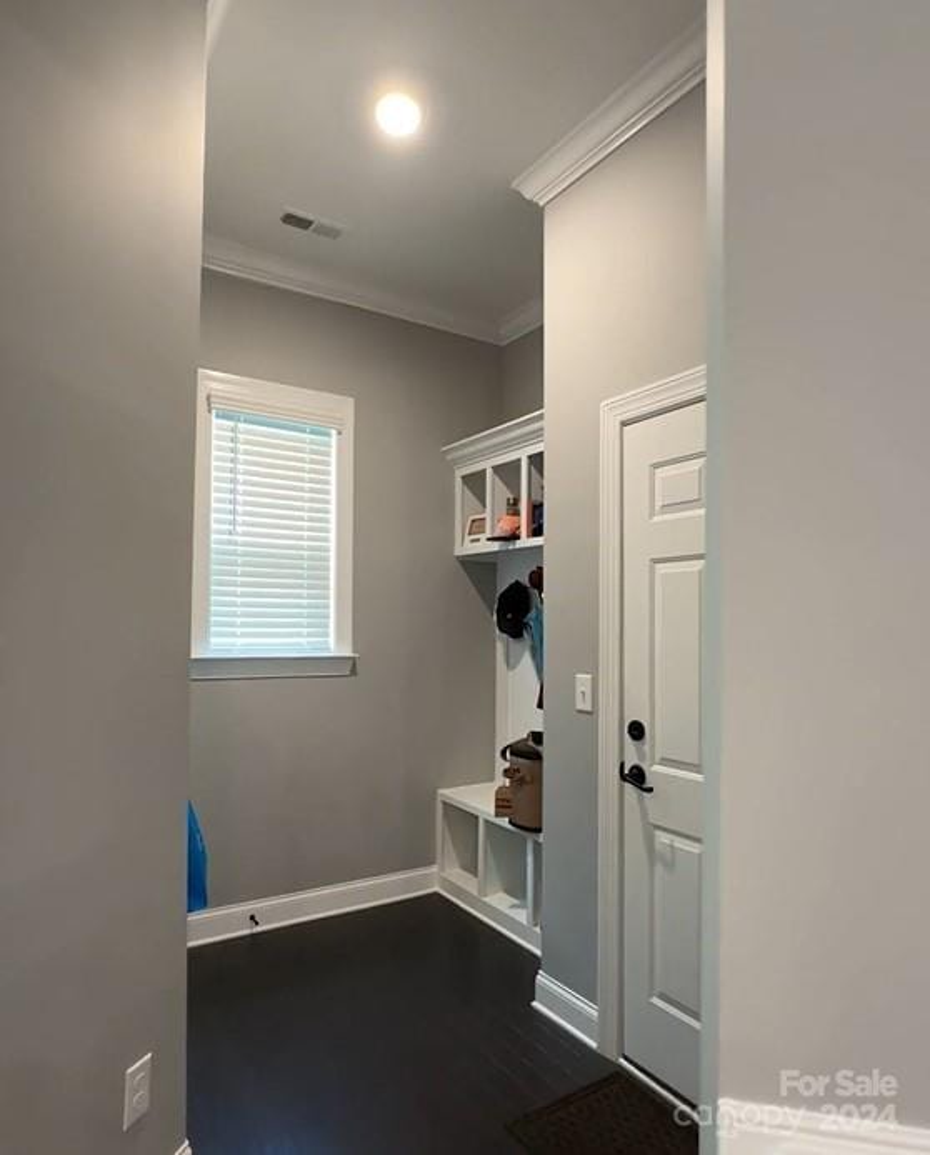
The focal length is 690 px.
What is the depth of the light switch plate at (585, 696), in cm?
250.4
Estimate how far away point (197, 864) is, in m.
2.010
